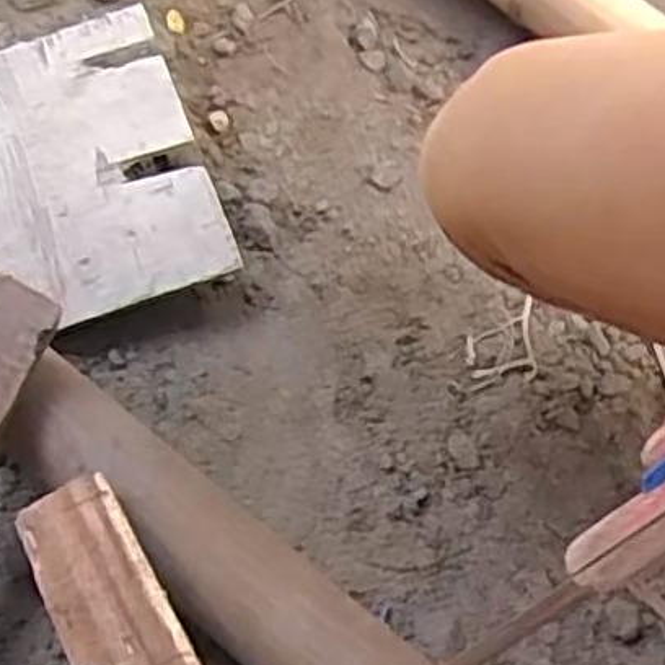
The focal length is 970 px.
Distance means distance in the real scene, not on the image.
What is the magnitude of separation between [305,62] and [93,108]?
0.19 m

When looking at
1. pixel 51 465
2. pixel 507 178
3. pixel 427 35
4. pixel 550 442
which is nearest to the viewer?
pixel 507 178

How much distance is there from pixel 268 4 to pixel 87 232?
292mm

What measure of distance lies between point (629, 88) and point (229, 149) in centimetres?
38.8

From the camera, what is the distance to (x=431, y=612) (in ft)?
1.99

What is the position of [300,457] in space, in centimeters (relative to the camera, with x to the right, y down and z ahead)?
(-2.2, 8.5, 65.5)

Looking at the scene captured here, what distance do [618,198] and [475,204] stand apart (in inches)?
2.99

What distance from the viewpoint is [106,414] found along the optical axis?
1.907 feet

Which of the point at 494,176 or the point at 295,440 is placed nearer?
the point at 494,176

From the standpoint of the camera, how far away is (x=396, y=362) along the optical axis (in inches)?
27.50

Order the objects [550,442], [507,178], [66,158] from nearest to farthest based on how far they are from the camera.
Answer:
[507,178], [550,442], [66,158]

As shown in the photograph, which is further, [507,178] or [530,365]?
[530,365]

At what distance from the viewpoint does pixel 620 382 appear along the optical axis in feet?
2.23

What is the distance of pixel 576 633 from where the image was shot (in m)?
0.60

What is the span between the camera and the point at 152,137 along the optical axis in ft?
2.43

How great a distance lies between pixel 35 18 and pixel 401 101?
311mm

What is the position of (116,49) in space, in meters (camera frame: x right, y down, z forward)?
(-0.166, -0.216, 0.768)

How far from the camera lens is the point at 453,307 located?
0.72 metres

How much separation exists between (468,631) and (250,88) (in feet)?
1.55

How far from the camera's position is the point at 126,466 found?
1.821 ft

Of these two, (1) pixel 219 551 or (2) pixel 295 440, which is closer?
(1) pixel 219 551

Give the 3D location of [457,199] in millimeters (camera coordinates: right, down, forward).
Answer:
(65, -69, 516)

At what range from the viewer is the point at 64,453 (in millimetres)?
562
